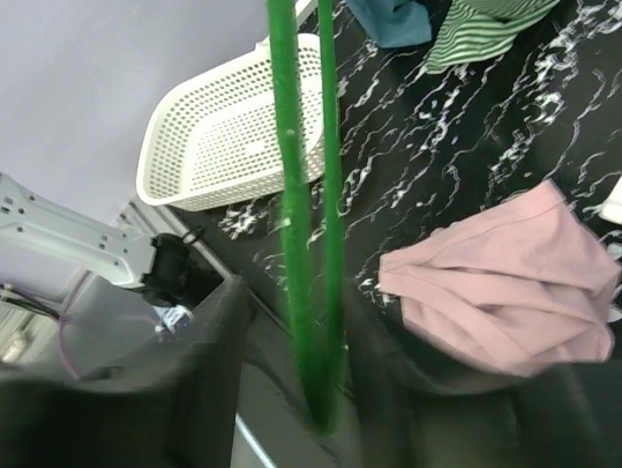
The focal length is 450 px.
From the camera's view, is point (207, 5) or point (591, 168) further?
point (207, 5)

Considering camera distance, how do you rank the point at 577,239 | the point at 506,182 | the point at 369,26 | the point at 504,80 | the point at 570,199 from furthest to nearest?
1. the point at 369,26
2. the point at 504,80
3. the point at 506,182
4. the point at 570,199
5. the point at 577,239

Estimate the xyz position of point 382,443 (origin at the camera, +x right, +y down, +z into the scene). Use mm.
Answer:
(13, 37, 81)

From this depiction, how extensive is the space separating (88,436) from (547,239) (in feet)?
1.48

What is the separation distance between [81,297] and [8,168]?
0.27 m

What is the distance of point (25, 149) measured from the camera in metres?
0.71

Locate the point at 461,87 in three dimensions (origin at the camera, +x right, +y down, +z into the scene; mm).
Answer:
(200, -196, 606)

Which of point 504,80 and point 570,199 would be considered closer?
point 570,199

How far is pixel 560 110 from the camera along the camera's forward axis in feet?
1.73

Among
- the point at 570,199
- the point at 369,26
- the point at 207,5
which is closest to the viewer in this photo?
the point at 570,199

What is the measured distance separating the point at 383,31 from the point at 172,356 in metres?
0.67

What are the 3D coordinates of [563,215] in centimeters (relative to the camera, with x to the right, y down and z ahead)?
(23.5, -1.7, 42.5)

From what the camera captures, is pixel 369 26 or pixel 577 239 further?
pixel 369 26

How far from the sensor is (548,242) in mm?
424

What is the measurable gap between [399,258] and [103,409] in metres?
0.50

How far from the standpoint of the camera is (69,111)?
0.72 meters

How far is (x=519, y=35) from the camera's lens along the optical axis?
59.1cm

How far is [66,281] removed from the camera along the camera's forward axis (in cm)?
85.7

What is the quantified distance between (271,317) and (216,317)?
1.709ft

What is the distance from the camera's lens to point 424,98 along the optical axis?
62.8 cm

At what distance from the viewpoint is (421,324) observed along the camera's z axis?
0.50m

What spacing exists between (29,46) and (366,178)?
0.53 metres

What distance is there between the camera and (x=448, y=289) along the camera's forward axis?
463mm
